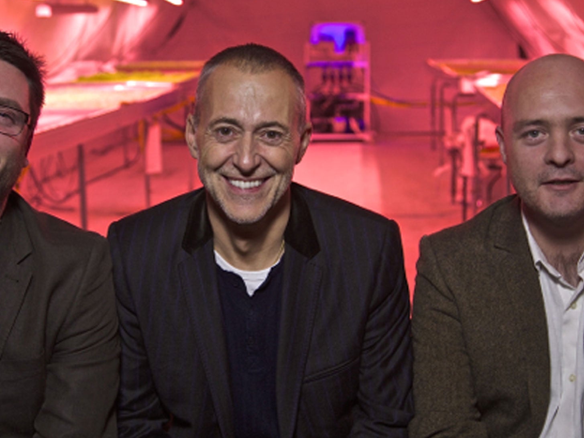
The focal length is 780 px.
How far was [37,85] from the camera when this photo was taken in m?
2.00

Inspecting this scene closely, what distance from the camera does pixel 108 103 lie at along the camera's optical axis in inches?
252

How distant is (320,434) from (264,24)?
13.0m

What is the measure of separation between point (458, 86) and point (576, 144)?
8.89 meters

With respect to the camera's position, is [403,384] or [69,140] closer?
[403,384]

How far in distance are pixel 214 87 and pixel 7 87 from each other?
20.1 inches

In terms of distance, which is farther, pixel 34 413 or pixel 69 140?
pixel 69 140

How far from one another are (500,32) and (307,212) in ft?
42.4

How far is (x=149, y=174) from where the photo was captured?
765cm

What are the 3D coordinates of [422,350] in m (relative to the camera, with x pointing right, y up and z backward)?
(0.33, -0.33, -2.01)

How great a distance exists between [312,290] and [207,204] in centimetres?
37

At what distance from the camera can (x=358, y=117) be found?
44.3 ft

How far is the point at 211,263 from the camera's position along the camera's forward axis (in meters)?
1.98

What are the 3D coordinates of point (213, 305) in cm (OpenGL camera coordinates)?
(-20, -21, -194)

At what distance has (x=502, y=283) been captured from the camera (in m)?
1.97

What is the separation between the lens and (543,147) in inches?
76.8

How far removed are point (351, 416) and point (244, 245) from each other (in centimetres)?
53

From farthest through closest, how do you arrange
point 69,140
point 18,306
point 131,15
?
point 131,15
point 69,140
point 18,306

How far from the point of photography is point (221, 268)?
6.66 feet

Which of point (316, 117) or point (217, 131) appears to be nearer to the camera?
point (217, 131)

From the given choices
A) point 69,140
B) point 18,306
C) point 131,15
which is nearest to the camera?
point 18,306

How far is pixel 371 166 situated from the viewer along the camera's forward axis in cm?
1073

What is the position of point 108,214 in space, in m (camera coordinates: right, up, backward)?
(-1.86, 0.05, -7.86)
